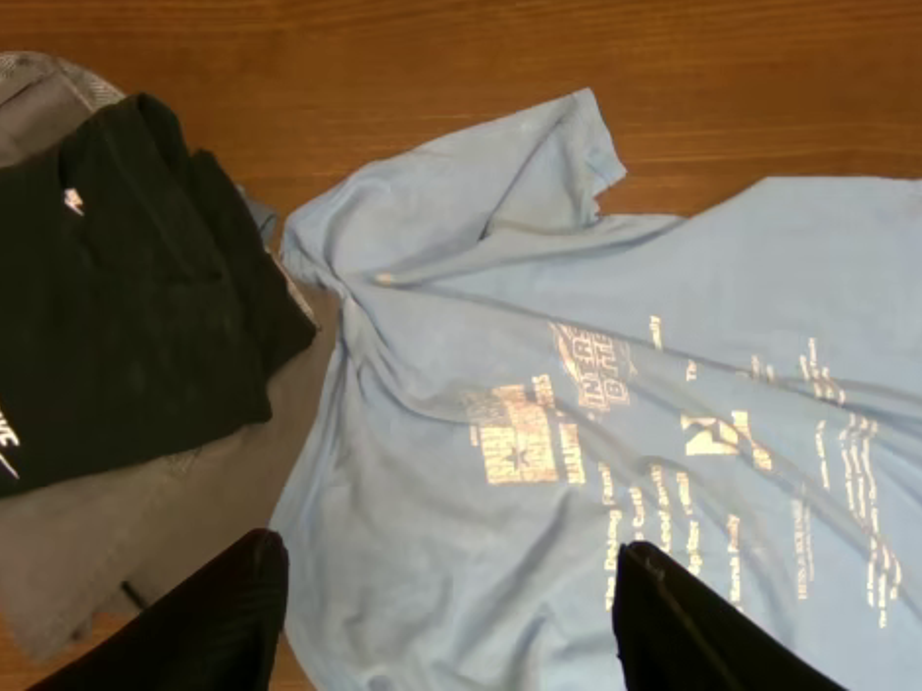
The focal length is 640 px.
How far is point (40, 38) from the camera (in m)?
0.464
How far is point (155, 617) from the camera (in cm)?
6.6
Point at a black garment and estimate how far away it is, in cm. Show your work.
Pixel: (85, 334)
Opposite edges: (23, 164), (138, 462)
Apparent size = sqrt((138 - 23)**2 + (462 - 164)**2) = 319 px
True size ~ 15.6 cm
Distance from the camera = focal length * true size / apparent size = 640 * 15.6 / 319 = 31.3 cm
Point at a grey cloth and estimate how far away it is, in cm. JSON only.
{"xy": [42, 550], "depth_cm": 31.6}
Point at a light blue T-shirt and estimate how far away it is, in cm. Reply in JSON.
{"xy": [756, 385], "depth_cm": 47.8}
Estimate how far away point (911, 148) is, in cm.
52.9
